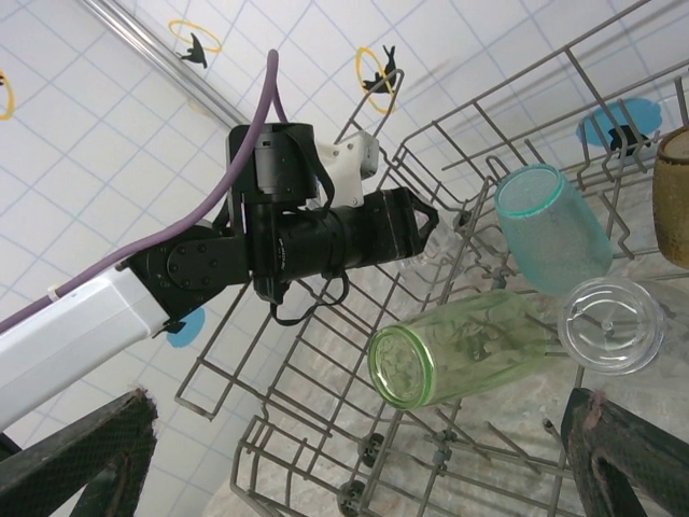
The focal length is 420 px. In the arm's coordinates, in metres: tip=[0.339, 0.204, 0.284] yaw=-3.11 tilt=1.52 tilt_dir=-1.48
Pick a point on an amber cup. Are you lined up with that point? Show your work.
Amber cup: at (671, 178)
Going straight down, the gripper lands: below the picture
Error right in the picture ≈ 0.131 m
Error up in the picture ≈ 0.191 m
Picture right, in the arm's axes = (cos(yaw), sin(yaw)) = (cos(-3.11), sin(-3.11)) = (-1.000, -0.032)
Picture up, in the arm's axes = (-sin(yaw), cos(yaw)) = (0.032, -1.000)
Move = error right · picture right + error up · picture up = 0.131 · (-1.000, -0.032) + 0.191 · (0.032, -1.000) = (-0.125, -0.195) m
Target = tip + move = (0.339, 0.204) + (-0.125, -0.195) = (0.214, 0.009) m
Length of the move = √((-0.125)² + (-0.195)²) = 0.232 m
Lined up (within 0.02 m)? 0.232 ≥ 0.02, so no
